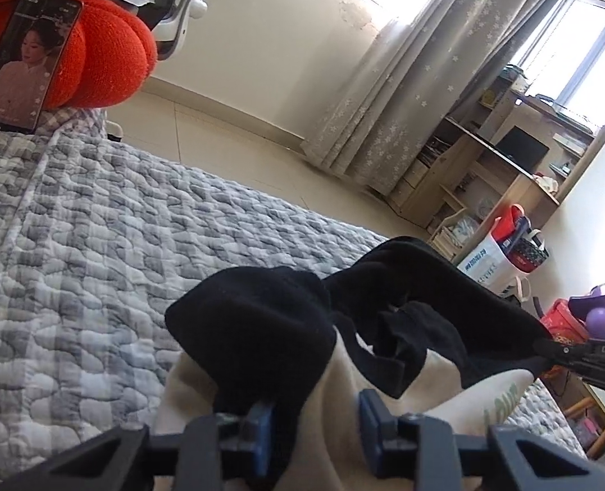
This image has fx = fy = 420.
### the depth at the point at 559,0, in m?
2.217m.

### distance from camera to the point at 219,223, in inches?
16.1in.

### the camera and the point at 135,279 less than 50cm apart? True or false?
True.

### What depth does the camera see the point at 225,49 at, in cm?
213.6cm.

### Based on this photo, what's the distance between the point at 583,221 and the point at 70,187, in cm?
225.1cm.

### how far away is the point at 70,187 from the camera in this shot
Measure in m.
0.315m.

